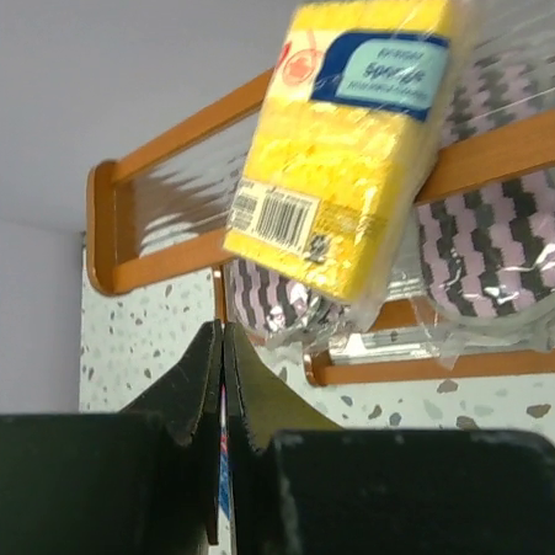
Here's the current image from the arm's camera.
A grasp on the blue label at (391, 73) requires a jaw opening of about 2.9 cm.
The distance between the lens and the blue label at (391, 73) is 18.5 cm.
